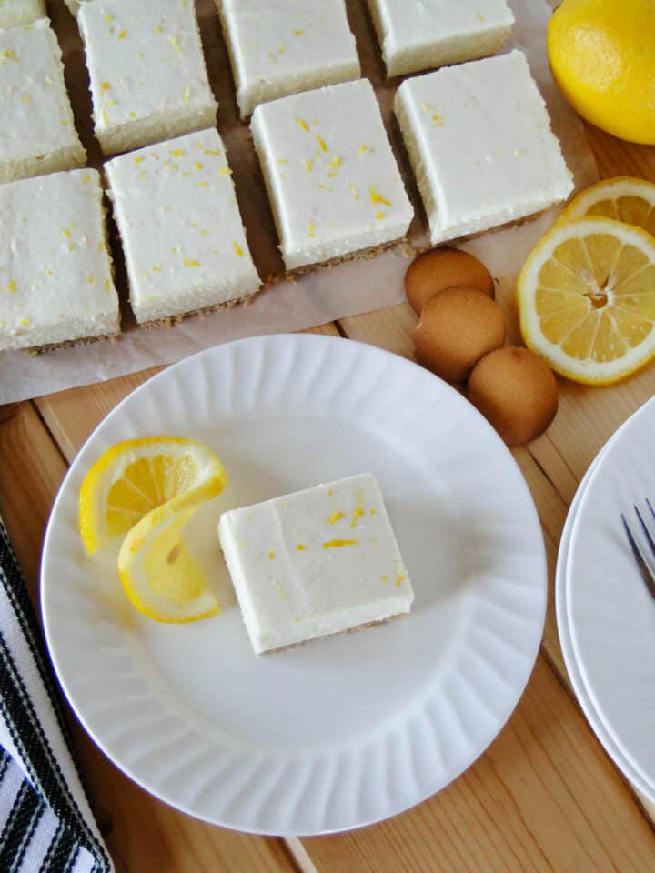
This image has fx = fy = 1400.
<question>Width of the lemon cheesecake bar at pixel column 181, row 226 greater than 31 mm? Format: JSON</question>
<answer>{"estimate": true}</answer>
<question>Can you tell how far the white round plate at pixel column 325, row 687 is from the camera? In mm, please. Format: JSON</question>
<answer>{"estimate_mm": 512}</answer>
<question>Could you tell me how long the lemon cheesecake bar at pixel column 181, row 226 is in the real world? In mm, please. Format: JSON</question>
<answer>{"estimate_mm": 65}</answer>
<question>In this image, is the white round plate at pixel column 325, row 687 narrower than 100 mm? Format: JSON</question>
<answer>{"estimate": false}</answer>
